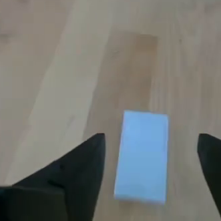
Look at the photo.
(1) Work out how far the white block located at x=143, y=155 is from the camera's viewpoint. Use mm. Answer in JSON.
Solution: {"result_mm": 147}
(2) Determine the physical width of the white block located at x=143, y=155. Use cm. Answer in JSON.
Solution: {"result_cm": 3.3}
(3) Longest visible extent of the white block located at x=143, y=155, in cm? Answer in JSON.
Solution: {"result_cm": 6.0}
